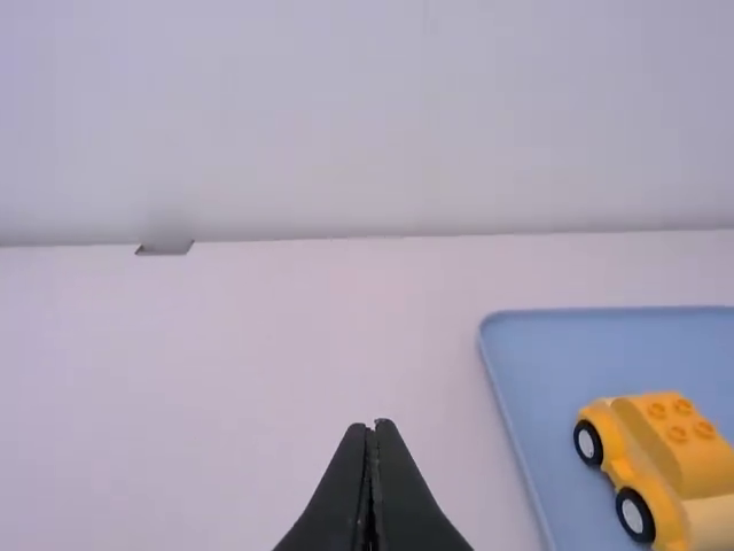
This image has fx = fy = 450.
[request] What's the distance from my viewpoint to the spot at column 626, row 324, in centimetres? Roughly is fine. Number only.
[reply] 42
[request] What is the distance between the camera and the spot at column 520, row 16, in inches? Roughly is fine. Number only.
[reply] 18
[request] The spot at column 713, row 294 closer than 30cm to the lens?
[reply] Nope
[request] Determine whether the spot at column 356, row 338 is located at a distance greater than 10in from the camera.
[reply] Yep
